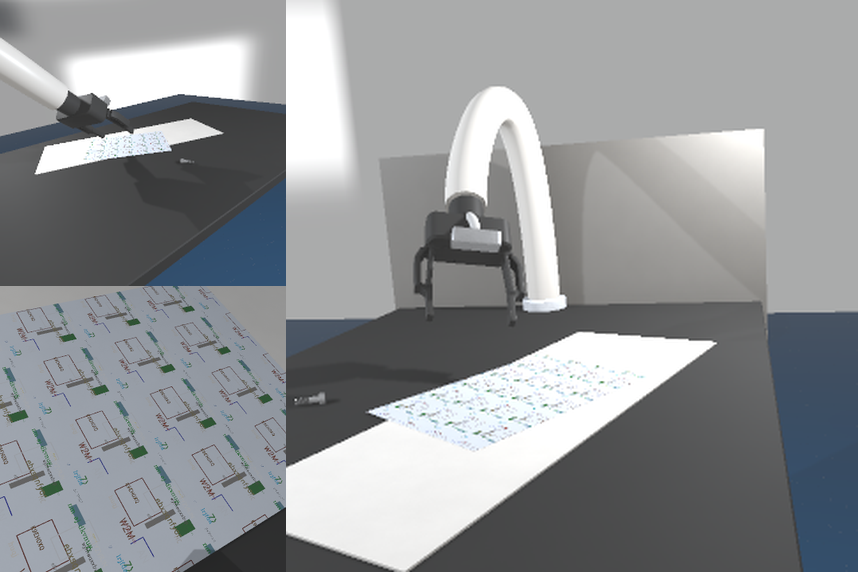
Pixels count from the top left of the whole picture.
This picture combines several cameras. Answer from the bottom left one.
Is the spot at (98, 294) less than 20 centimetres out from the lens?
nope
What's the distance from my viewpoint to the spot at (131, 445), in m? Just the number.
0.206
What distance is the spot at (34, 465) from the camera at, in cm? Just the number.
19.2
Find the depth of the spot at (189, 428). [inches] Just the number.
8.6
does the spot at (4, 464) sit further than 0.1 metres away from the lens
yep
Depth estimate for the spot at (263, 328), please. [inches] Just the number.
11.3
